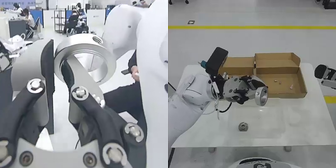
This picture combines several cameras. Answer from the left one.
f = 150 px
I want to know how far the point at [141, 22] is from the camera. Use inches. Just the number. 12.5
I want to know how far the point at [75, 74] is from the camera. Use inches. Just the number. 4.2
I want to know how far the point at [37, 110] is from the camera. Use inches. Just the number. 3.5
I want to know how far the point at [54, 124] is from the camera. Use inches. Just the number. 69.1
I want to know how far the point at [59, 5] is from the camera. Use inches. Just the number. 273.1
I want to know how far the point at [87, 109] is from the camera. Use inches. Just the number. 3.3
